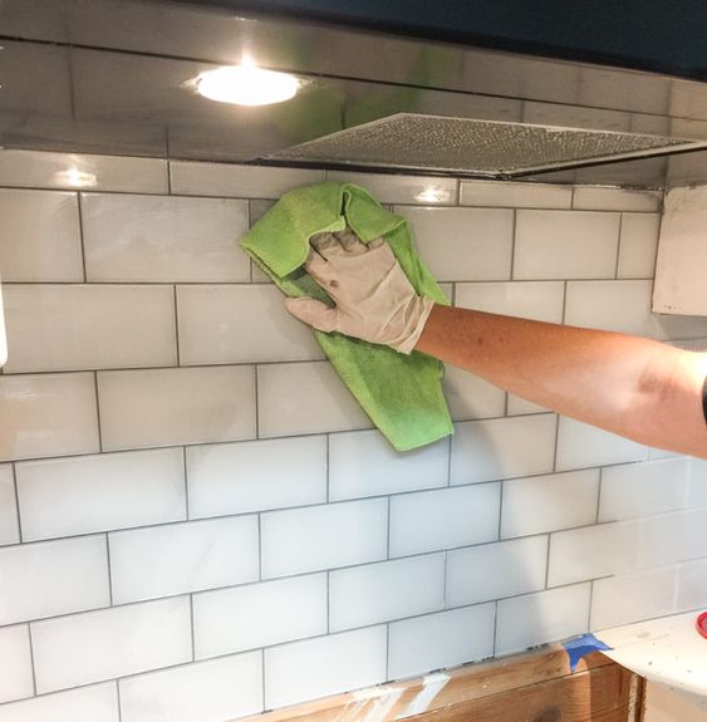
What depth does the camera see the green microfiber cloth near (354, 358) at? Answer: about 101.0 centimetres
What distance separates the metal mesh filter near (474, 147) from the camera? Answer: about 87.9 centimetres
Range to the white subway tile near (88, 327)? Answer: about 93.5 centimetres
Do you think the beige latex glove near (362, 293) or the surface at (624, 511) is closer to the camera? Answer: the beige latex glove near (362, 293)
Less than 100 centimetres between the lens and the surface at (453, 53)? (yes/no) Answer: yes
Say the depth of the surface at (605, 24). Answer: about 63.2 centimetres
